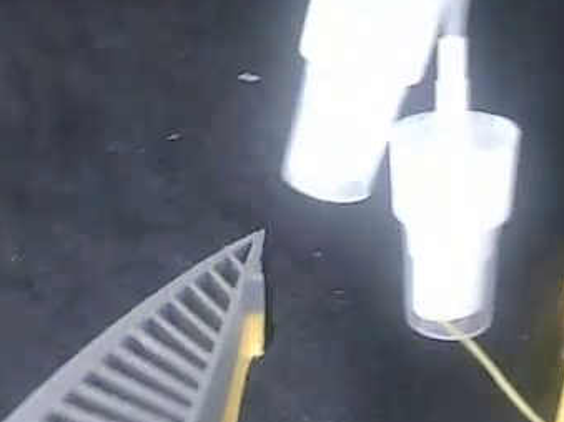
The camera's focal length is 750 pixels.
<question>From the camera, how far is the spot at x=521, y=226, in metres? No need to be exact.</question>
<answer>0.16</answer>
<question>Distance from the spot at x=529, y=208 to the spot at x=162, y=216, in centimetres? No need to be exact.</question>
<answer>8</answer>
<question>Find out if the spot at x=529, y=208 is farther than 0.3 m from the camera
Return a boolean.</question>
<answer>false</answer>
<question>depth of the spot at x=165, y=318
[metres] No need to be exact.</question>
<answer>0.11</answer>
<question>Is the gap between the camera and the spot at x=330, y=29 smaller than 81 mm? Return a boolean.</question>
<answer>false</answer>
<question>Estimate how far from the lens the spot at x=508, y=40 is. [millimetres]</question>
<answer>146</answer>
